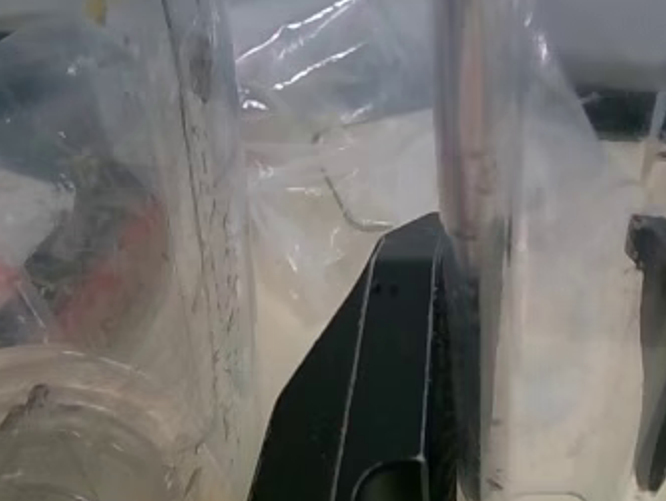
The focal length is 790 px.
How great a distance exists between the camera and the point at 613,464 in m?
0.076

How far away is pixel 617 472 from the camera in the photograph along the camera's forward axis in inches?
3.04

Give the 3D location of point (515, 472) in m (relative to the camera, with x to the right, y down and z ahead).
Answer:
(0.018, 0.022, 0.078)

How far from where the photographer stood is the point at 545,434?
0.074m

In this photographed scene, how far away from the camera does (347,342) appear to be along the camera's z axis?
0.069 metres

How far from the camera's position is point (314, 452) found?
6.2 cm

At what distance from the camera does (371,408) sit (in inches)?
2.49

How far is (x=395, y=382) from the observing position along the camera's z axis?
6.4 centimetres

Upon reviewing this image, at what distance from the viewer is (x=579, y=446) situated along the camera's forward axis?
0.244ft

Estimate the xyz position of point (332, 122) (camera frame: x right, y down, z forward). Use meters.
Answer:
(0.000, -0.064, 0.396)

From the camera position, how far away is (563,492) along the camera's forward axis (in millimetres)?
80
